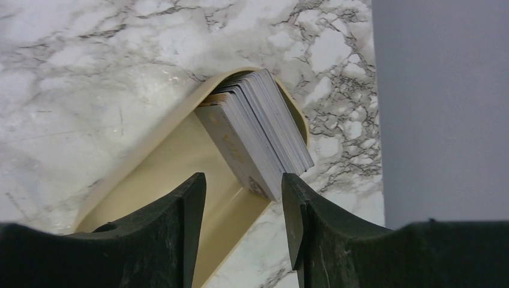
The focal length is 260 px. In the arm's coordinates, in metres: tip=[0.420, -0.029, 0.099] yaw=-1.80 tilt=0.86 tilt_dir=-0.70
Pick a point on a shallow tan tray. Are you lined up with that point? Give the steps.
Shallow tan tray: pixel (177, 152)
Going straight down, the gripper lands at: (203, 156)
Error right in the image ≈ -0.021 m
Error up in the image ≈ 0.005 m
Image right, in the arm's axes = (cos(yaw), sin(yaw)) = (cos(-1.80), sin(-1.80)) = (-0.227, -0.974)
Image up, in the arm's axes = (-sin(yaw), cos(yaw)) = (0.974, -0.227)
Move = error right * image right + error up * image up = -0.021 * (-0.227, -0.974) + 0.005 * (0.974, -0.227) = (0.010, 0.019) m
New position = tip + move = (0.420, -0.029) + (0.010, 0.019) = (0.430, -0.010) m
Length of the move = sqrt(0.010^2 + 0.019^2) = 0.021 m
Lined up (within 0.02 m)? 0.021 >= 0.02, so no
